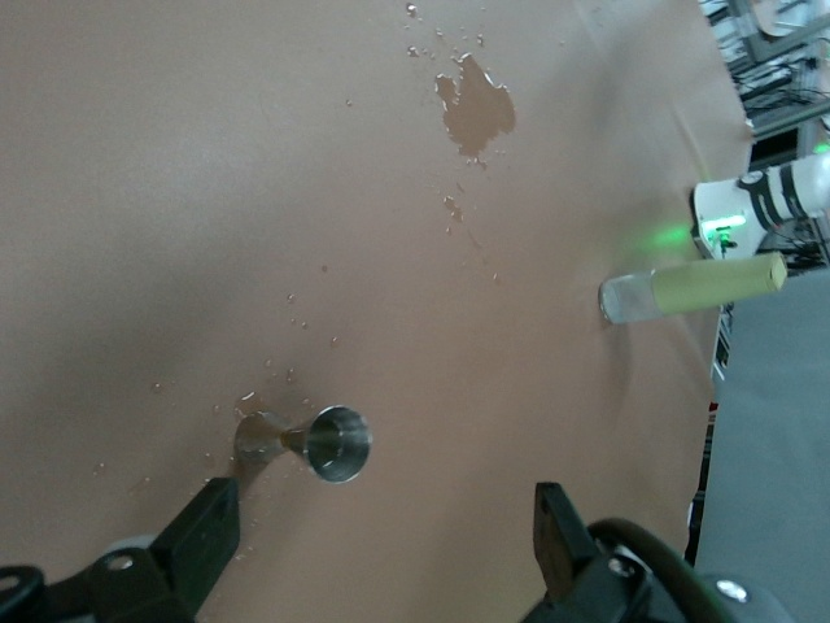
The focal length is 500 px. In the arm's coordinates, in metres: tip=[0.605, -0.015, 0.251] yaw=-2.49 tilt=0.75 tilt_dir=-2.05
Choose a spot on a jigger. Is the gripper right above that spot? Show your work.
Jigger: pixel (332, 441)
Where the gripper would land: (176, 465)
Offset right in the image ≈ 0.065 m
Offset up in the image ≈ 0.016 m
Image right, in the arm's axes = (cos(yaw), sin(yaw)) = (cos(-2.49), sin(-2.49)) = (-0.795, -0.606)
Image up, in the arm's axes = (-sin(yaw), cos(yaw)) = (0.606, -0.795)
Move = offset right × image right + offset up × image up = 0.065 × (-0.795, -0.606) + 0.016 × (0.606, -0.795) = (-0.042, -0.052) m
Target = tip + move = (0.605, -0.015) + (-0.042, -0.052) = (0.563, -0.067) m
Distance to move = √((-0.042)² + (-0.052)²) = 0.067 m
Lined up (within 0.02 m)? 0.067 ≥ 0.02, so no
